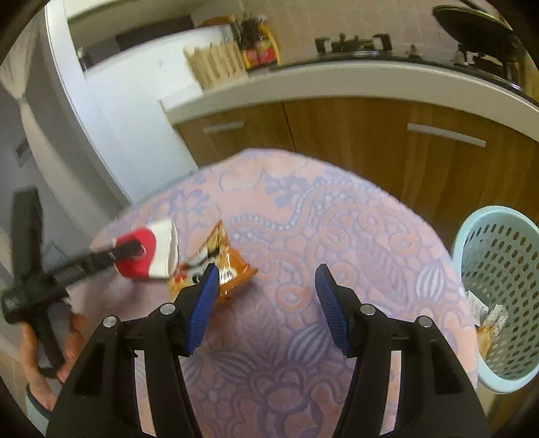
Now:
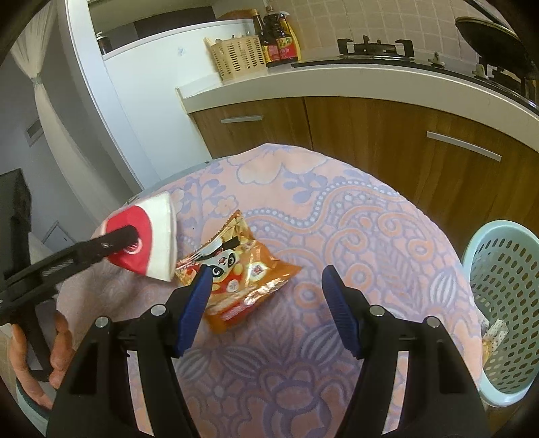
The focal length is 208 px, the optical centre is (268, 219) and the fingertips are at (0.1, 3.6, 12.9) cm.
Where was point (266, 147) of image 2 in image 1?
[247, 153]
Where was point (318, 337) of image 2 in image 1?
[304, 338]
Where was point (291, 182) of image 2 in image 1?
[272, 187]
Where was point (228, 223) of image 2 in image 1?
[213, 232]
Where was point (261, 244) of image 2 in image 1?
[232, 251]
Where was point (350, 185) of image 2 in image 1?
[330, 185]
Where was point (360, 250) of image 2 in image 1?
[342, 249]
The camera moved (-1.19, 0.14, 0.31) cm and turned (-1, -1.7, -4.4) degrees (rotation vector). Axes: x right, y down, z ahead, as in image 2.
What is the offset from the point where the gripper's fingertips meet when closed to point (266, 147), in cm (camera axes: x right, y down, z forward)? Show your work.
In image 1: (247, 153)
Lens distortion: small
With the camera's turn undone = (247, 153) rotated by (1, 1.7, 4.4) degrees = (258, 148)
Disparity in x = 258 − 266 = -8 px, too small to triangulate
Depth by eye ≈ 30.8 cm
Right of the camera ≈ -0.3 cm
Down from the camera ≈ -11.1 cm
Offset = (right, down, depth) − fingertips = (-0.3, -11.1, 30.8) − (0.1, 3.6, 12.9) = (-0.4, -14.7, 17.9) cm
Would closing now pinch that exact spot? no
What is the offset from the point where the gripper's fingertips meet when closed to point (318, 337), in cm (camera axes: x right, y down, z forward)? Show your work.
In image 1: (304, 338)
Lens distortion: too large to triangulate
Depth by eye ≈ 11.9 cm
Right of the camera ≈ 3.3 cm
Down from the camera ≈ 7.8 cm
Offset = (right, down, depth) − fingertips = (3.3, 7.8, 11.9) − (0.1, 3.6, 12.9) = (3.2, 4.2, -1.0) cm
Would closing now pinch that exact spot? no
